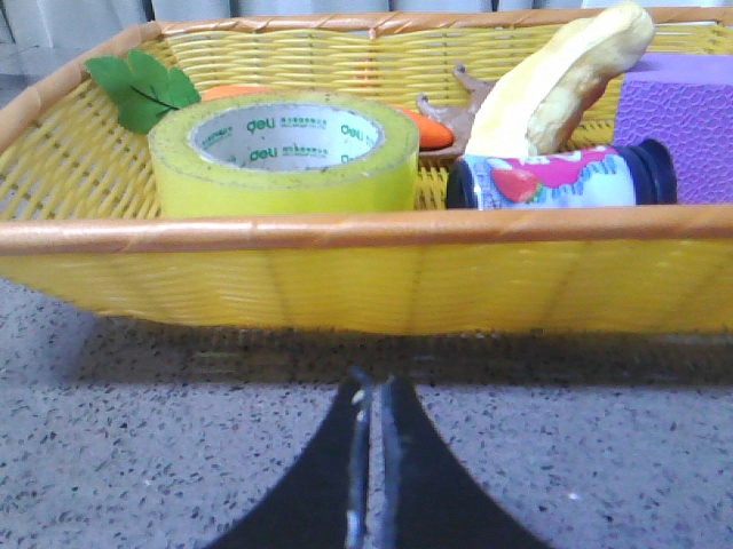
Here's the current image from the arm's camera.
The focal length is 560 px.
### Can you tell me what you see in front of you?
I see a yellow woven basket with a brown rim on a speckled surface, holding a roll of tape, a small container with a strawberry on its label, a purple block and a few other items.

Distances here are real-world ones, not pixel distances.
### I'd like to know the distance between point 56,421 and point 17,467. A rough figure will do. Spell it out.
two centimetres

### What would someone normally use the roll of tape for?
It is normally used for sealing boxes and packages.

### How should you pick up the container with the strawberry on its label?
I should grip it gently but firmly around its sides so that it doesn't roll away or get crushed.

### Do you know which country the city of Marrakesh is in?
Morocco.

